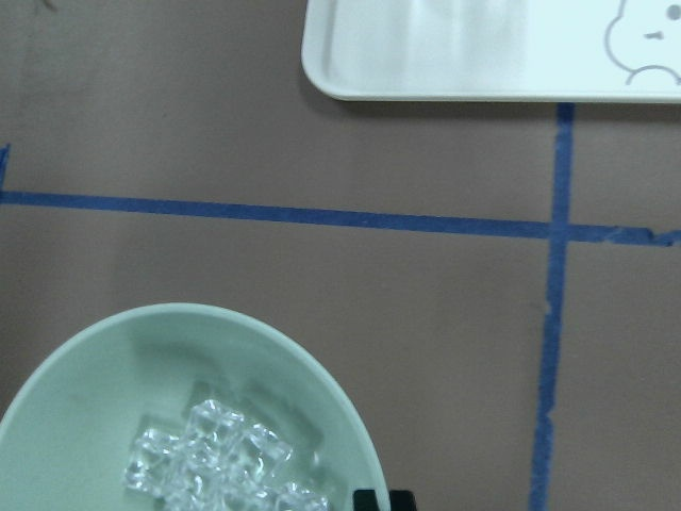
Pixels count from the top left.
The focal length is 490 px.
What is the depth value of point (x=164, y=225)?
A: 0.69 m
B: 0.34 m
B
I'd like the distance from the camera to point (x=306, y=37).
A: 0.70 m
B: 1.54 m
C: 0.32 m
C
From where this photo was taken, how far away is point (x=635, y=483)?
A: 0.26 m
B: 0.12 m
A
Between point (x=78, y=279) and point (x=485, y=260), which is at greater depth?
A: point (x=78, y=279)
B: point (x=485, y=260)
A
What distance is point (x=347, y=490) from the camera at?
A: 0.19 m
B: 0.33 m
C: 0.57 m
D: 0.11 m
A
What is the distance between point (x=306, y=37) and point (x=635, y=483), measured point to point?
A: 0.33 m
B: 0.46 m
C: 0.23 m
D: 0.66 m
A
